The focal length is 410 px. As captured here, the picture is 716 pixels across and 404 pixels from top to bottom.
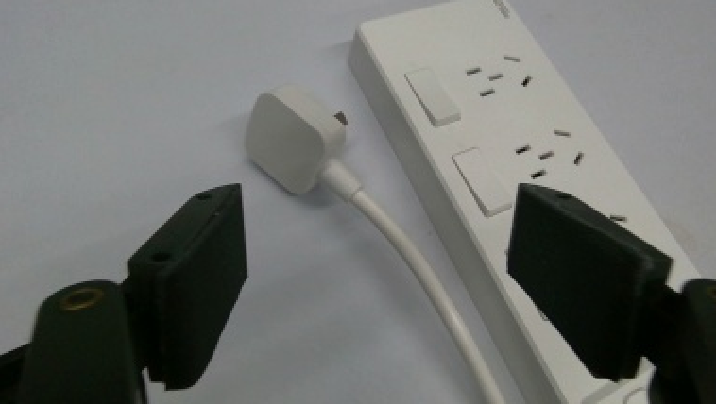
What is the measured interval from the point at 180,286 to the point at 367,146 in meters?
0.138

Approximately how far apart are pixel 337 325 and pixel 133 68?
5.94 inches

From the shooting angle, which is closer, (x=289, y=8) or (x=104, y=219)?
(x=104, y=219)

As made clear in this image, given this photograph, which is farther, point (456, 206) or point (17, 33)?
point (17, 33)

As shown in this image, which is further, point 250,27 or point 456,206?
point 250,27

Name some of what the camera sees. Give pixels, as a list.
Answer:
- cord [433,291]

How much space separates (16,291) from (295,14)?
0.582 feet

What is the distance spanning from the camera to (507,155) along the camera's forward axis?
0.580 feet

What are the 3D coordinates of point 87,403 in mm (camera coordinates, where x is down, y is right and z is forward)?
(25, -33, 49)

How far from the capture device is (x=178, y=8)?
207 mm

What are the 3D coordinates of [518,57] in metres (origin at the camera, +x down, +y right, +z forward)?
(-0.069, 0.076, 0.197)

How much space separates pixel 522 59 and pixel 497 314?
0.120 m

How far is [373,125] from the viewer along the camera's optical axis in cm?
20.1

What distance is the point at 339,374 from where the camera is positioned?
157mm

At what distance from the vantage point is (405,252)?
0.158m

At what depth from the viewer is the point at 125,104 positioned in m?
0.183

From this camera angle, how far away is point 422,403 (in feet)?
0.520

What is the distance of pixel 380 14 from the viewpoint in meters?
0.228
